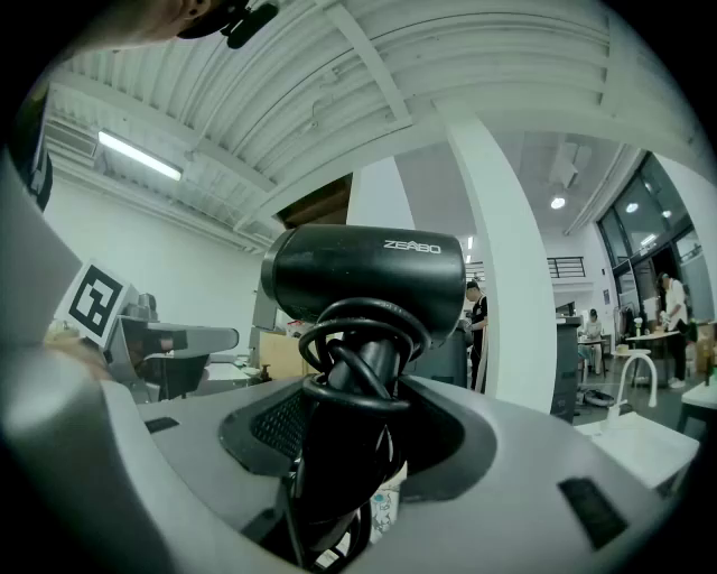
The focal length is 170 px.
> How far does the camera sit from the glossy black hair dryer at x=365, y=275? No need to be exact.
I'd say 0.09 metres.
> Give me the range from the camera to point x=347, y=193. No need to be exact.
Depth: 1.61 metres.
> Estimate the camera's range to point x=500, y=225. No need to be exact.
It's about 0.50 metres away.
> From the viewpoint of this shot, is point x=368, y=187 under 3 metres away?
yes
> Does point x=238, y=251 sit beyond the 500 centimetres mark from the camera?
no
